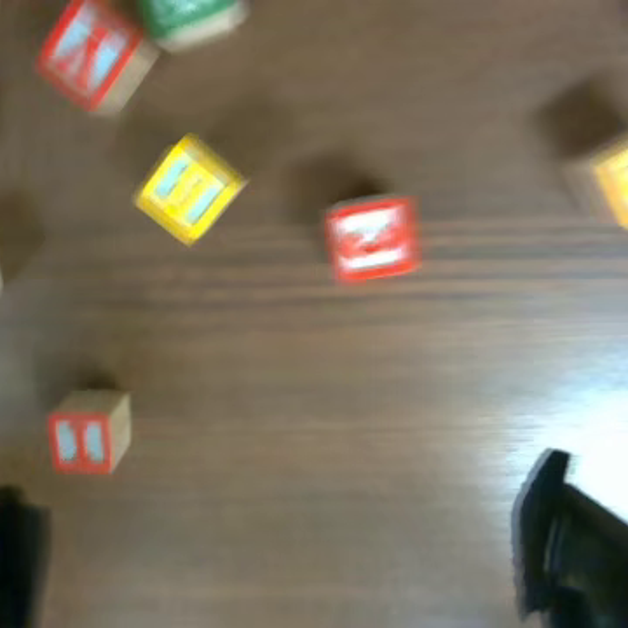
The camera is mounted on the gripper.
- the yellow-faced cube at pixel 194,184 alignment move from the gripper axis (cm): 2.4 left; 2.3 up
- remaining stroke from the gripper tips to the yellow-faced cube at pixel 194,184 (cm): 16.0
